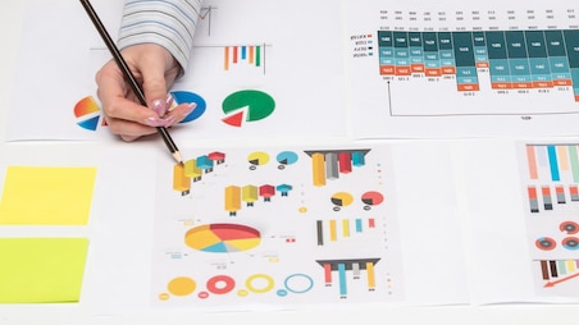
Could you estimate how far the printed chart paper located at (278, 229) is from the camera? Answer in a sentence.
The camera sees the printed chart paper located at (278, 229) at a depth of 128 centimetres.
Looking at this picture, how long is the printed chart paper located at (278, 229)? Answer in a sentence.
The estimate for the length of the printed chart paper located at (278, 229) is 30 centimetres.
